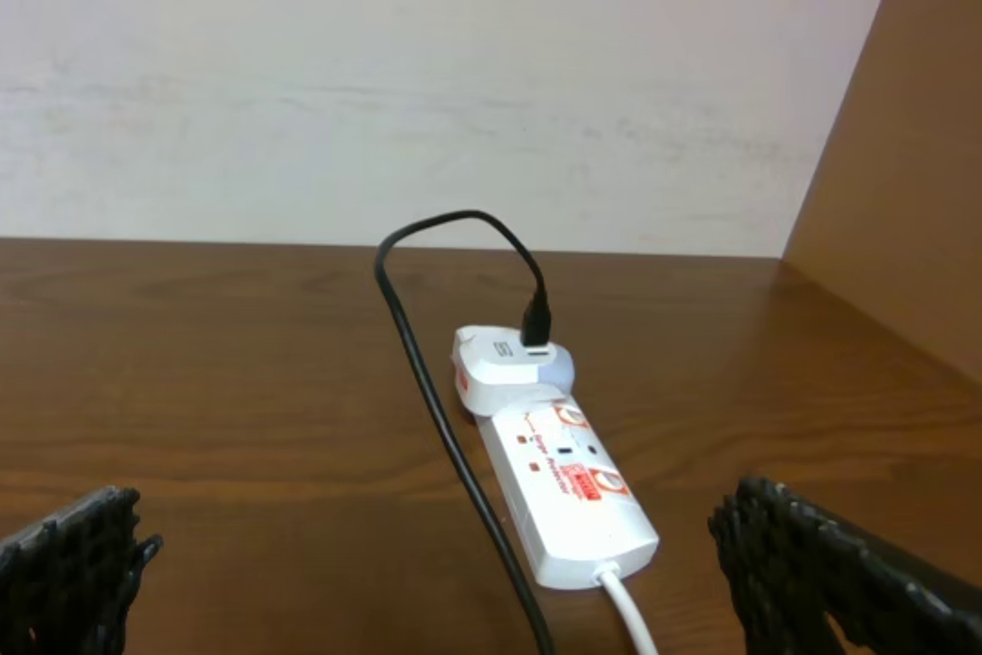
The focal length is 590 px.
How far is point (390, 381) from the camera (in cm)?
41.6
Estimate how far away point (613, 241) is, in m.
0.68
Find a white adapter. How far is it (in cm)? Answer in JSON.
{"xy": [588, 534], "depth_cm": 28.1}
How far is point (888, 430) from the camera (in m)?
0.42
